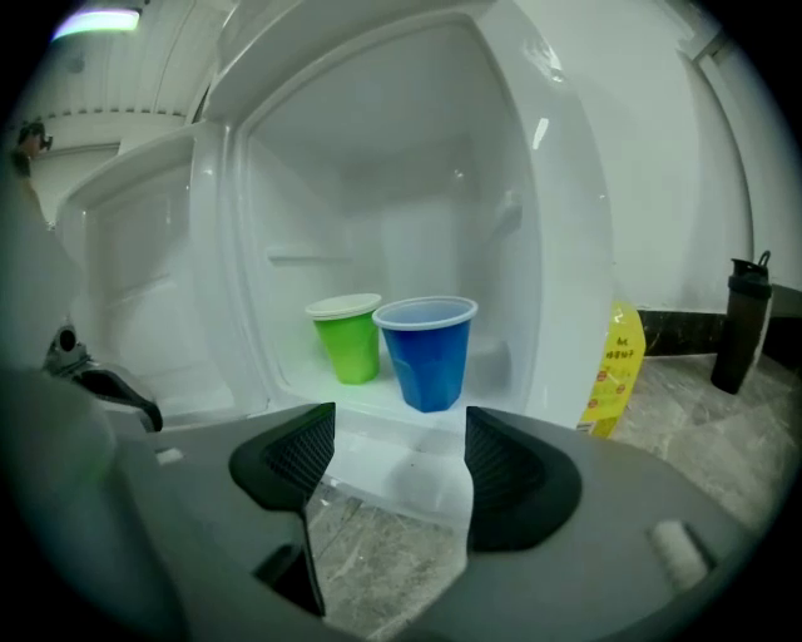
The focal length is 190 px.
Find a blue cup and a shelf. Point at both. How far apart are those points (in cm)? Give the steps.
Blue cup: at (429, 354), depth ≈ 11.7 cm
Shelf: at (364, 396), depth ≈ 16.1 cm
Difference across the image ≈ 7.0 cm
Depth difference = 16.1 − 11.7 = 4.4 cm
Distance = √(difference across the image² + depth difference²) = √(7.0² + 4.4²) = 8.3 cm
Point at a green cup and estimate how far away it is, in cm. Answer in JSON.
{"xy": [350, 337], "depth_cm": 16.0}
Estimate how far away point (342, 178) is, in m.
0.257
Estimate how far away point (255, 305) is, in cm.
16.4
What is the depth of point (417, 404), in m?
0.137
